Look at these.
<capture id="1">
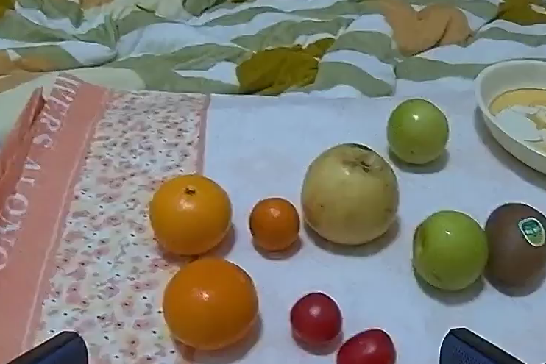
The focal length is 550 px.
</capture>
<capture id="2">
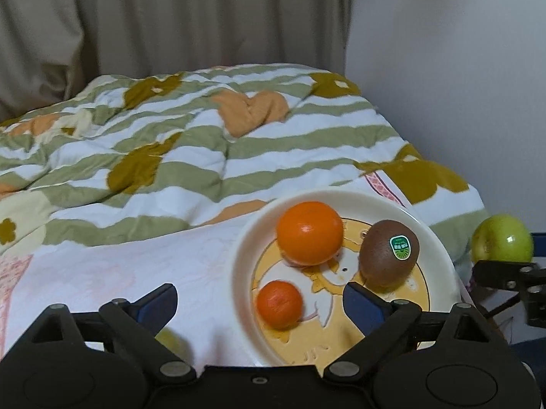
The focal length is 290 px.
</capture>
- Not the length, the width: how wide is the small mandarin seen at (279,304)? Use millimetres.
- 35 mm
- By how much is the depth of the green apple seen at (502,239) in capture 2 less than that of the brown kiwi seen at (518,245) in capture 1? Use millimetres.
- 206 mm
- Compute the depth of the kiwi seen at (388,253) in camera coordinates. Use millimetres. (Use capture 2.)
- 214 mm
